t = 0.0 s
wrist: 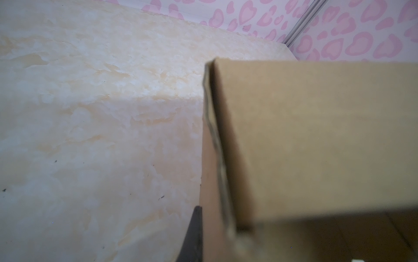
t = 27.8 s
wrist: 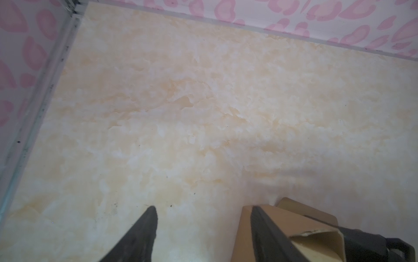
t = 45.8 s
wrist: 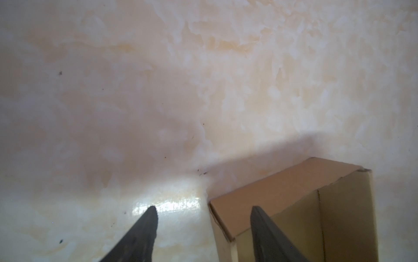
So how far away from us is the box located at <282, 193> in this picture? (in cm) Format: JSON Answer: {"result_cm": 13.9}
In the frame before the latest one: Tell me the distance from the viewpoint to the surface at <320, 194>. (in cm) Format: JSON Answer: {"result_cm": 30.4}
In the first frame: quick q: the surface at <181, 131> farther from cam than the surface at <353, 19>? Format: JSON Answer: {"result": false}
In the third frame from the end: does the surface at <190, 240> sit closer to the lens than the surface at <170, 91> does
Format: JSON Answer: {"result": true}
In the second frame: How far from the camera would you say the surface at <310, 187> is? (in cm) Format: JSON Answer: {"result_cm": 30.6}
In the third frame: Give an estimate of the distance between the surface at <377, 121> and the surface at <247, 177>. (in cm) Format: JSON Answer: {"result_cm": 22.6}
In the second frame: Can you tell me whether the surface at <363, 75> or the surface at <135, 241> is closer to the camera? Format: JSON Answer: {"result": "surface at <135, 241>"}
